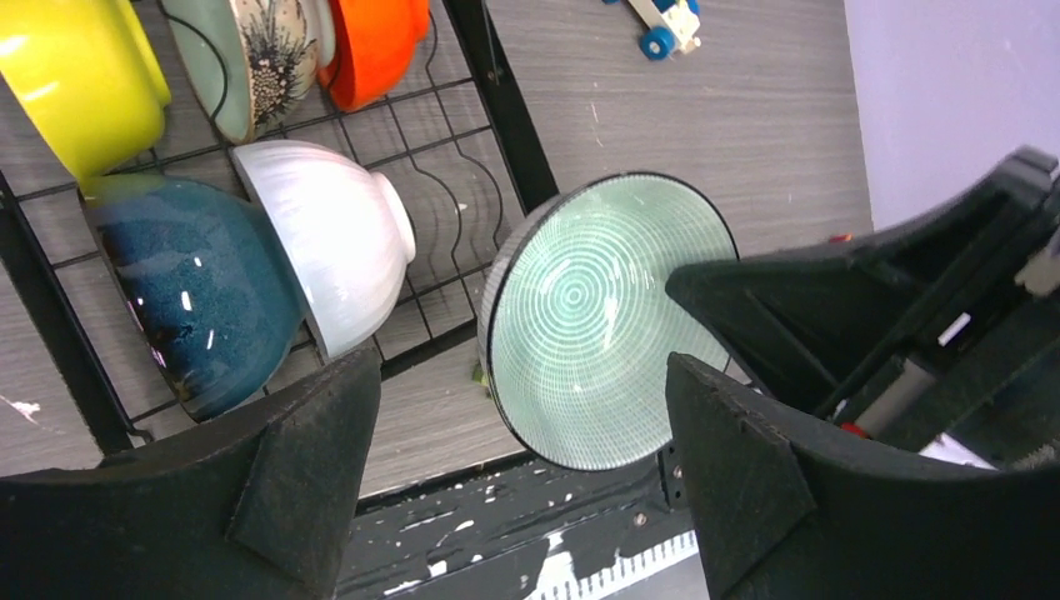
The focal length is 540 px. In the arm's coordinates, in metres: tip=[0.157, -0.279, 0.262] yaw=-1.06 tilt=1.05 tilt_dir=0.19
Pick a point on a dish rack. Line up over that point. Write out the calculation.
Dish rack: at (439, 134)
Spot straight below the gripper: (482, 366)
Gap right in the picture: about 0.058 m, after correcting for the viewing angle (in raw pixels, the point is left of the landing spot)
Gap up in the picture: about 0.166 m
Picture right, in the arm's axes = (cos(yaw), sin(yaw)) = (cos(-1.06), sin(-1.06)) = (0.489, -0.872)
Picture up, in the arm's axes = (-sin(yaw), cos(yaw)) = (0.872, 0.489)
Move = gap right * picture right + gap up * picture up = 0.058 * (0.489, -0.872) + 0.166 * (0.872, 0.489) = (0.173, 0.031) m
New position = tip + move = (0.157, -0.279) + (0.173, 0.031) = (0.330, -0.248) m
Length of the move = sqrt(0.173^2 + 0.031^2) = 0.176 m
Lined up before the move (within 0.02 m)? 0.176 >= 0.02, so no
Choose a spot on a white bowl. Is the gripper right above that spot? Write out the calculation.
White bowl: at (333, 203)
Spot straight below the gripper: (482, 366)
Gap right in the picture: about -0.032 m
Gap up in the picture: about 0.073 m
Picture right, in the arm's axes = (cos(yaw), sin(yaw)) = (cos(-1.06), sin(-1.06)) = (0.489, -0.872)
Picture up, in the arm's axes = (-sin(yaw), cos(yaw)) = (0.872, 0.489)
Move = gap right * picture right + gap up * picture up = -0.032 * (0.489, -0.872) + 0.073 * (0.872, 0.489) = (0.048, 0.064) m
New position = tip + move = (0.157, -0.279) + (0.048, 0.064) = (0.205, -0.215) m
Length of the move = sqrt(0.048^2 + 0.064^2) = 0.080 m
Lined up (within 0.02 m)? 0.080 >= 0.02, so no
